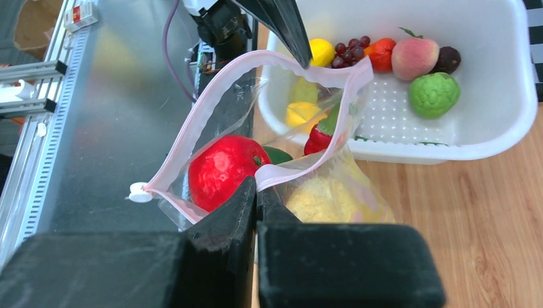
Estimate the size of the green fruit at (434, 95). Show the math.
True size ~ 6.9 cm
Endpoints: (424, 75), (444, 113)
Size in pixels = sqrt((444 - 424)**2 + (113 - 75)**2) = 43 px
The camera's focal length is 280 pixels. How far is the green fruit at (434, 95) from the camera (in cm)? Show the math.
Depth = focal length * true size / size in pixels = 280 * 6.9 / 43 = 44.9 cm
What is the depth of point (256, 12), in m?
0.162
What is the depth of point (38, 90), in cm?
71.0
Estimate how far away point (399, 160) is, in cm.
45.3
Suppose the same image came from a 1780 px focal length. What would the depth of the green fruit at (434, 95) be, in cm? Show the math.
Depth = focal length * true size / size in pixels = 1780 * 6.9 / 43 = 285.6 cm
